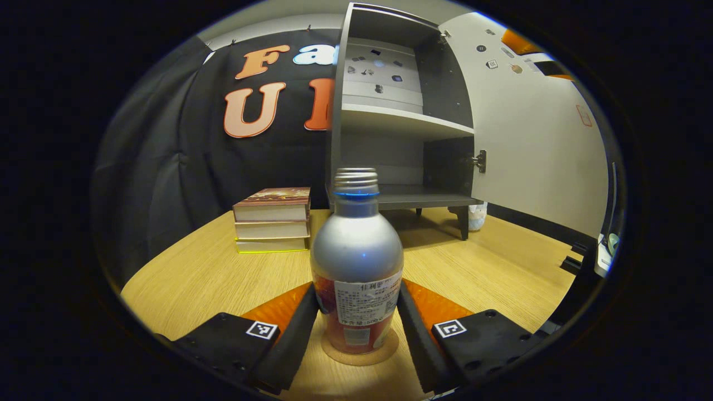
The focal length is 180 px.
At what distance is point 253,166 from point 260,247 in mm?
473

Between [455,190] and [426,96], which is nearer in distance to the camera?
[455,190]

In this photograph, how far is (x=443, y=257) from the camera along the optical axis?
1.165ft

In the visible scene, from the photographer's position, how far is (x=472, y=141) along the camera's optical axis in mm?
363

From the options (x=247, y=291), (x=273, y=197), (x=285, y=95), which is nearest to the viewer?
(x=247, y=291)

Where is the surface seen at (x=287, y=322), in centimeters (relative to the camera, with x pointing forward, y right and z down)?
(7.5, -3.9, 7.8)

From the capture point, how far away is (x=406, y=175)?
2.014 ft

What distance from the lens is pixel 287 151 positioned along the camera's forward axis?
0.666 metres

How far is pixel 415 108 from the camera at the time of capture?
1.915ft

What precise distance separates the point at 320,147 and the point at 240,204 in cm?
44.0

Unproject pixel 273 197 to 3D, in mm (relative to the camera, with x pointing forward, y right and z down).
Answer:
(425, -210, -16)

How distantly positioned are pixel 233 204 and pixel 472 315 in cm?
89.8

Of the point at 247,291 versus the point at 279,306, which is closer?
the point at 279,306

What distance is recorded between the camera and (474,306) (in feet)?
0.617

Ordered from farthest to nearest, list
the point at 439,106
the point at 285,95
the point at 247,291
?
the point at 285,95 > the point at 439,106 > the point at 247,291

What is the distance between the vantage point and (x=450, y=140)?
1.465ft

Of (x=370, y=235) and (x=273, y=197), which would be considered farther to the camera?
(x=273, y=197)

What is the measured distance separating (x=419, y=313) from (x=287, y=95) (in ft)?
2.851

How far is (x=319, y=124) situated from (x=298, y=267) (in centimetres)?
60.7

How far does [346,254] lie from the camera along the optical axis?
0.090 metres

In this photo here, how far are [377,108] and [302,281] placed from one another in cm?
38.3

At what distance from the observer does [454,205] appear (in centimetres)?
36.2

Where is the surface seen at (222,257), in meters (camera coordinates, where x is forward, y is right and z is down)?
(0.309, -0.303, 0.142)
